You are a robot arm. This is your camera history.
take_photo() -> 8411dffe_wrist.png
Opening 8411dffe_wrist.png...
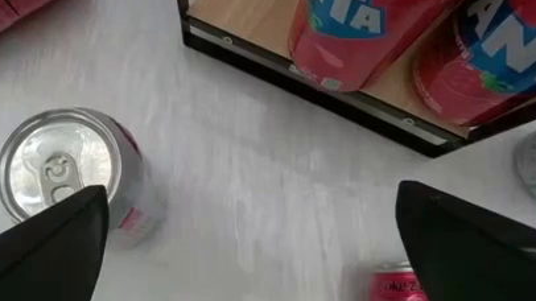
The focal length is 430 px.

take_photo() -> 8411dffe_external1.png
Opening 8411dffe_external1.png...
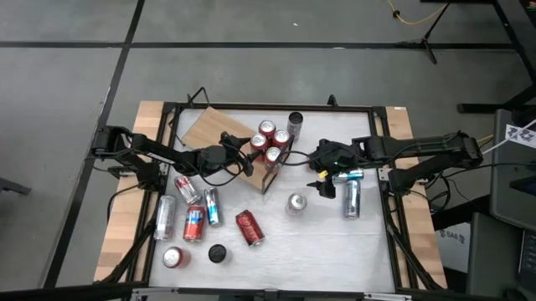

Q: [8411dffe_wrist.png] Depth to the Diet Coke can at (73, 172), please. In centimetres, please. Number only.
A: 17.2
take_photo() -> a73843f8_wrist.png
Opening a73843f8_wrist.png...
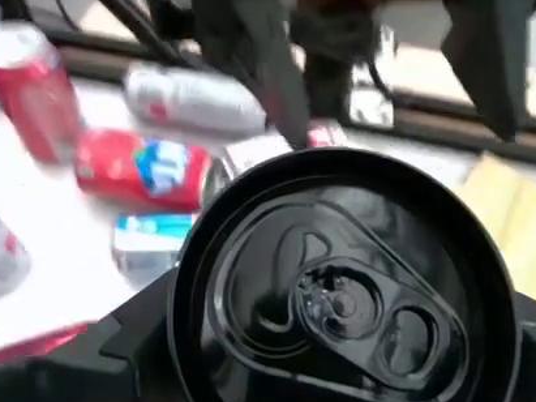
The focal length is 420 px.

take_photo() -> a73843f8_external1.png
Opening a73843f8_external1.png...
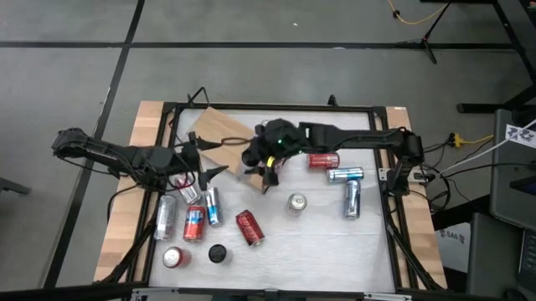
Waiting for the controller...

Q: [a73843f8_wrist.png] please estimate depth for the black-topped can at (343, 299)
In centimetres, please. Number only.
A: 7.4
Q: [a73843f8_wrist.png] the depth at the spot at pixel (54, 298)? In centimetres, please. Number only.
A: 36.4
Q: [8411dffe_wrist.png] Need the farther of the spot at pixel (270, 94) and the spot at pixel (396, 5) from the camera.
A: spot at pixel (270, 94)
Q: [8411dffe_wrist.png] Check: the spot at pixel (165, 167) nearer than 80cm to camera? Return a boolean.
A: True
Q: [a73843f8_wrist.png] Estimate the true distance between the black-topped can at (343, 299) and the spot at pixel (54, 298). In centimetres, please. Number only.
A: 35.7
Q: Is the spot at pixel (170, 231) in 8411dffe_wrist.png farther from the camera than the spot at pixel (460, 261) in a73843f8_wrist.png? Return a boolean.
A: True
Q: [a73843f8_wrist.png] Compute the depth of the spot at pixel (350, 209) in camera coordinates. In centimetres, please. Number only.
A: 8.3
